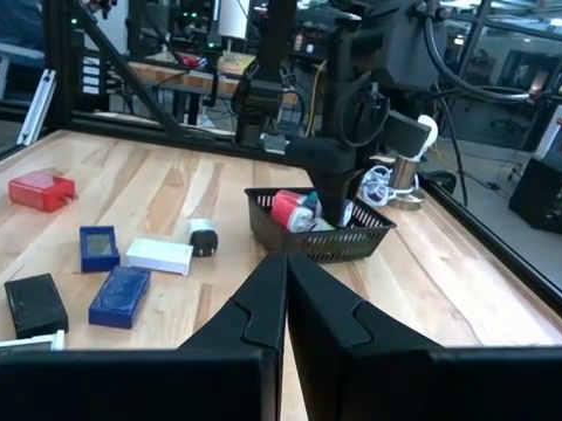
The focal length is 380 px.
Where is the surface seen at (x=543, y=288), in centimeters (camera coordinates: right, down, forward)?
(31.9, 9.5, 47.9)

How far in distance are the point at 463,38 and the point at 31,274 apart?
4.896 meters

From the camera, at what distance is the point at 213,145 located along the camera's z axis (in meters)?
0.744

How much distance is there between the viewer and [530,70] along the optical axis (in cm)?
414.8

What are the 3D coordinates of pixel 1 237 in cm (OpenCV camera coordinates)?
(-28.5, 2.8, 36.9)

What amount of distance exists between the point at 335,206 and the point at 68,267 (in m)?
0.277

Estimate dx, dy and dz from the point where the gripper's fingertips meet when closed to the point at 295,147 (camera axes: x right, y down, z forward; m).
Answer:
(0.010, -0.078, 0.256)

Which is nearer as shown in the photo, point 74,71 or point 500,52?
point 74,71

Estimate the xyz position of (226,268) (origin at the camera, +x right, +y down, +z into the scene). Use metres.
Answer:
(-0.059, 0.062, 0.406)

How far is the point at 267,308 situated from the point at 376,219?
1.375ft

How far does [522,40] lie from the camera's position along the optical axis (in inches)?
161.88

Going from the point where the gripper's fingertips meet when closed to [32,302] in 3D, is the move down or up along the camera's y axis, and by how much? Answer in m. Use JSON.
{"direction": "down", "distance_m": 0.052}

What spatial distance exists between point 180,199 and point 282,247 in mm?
198

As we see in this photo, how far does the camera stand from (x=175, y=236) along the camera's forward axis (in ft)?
1.445

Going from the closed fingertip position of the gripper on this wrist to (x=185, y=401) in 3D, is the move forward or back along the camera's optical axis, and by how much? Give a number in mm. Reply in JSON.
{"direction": "back", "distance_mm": 75}

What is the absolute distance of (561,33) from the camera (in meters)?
4.008

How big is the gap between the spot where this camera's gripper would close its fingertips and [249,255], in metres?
0.332

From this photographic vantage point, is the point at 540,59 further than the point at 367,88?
Yes

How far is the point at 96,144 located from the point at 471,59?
15.132 feet

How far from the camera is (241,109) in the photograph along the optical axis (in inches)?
28.00

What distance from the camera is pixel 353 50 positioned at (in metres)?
0.359

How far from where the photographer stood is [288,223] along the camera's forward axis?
0.407 metres

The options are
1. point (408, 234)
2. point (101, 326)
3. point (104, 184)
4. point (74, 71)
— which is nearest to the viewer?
point (101, 326)

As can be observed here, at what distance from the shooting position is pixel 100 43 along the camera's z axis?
2.099 feet

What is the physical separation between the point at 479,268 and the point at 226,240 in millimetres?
338

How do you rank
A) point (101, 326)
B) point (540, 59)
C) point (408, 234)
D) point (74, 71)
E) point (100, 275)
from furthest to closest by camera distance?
1. point (540, 59)
2. point (74, 71)
3. point (408, 234)
4. point (100, 275)
5. point (101, 326)

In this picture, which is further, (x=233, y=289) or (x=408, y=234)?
(x=408, y=234)
